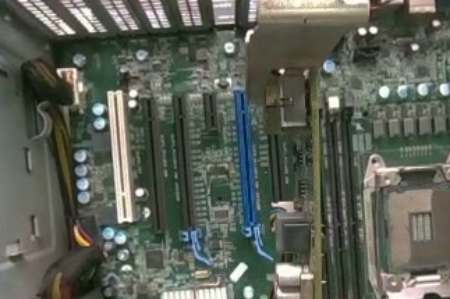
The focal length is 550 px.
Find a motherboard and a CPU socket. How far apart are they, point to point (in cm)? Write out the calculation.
Motherboard: pixel (192, 194), depth ≈ 36.7 cm
CPU socket: pixel (421, 246), depth ≈ 37.3 cm
Offset in the image plane ≈ 15.9 cm
Depth offset = 37.3 − 36.7 = 0.6 cm
Total distance = √(offset in the image plane² + depth offset²) = √(15.9² + 0.6²) = 15.9 cm
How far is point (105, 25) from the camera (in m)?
0.337
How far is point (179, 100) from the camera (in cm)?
36.5
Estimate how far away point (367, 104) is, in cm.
37.0
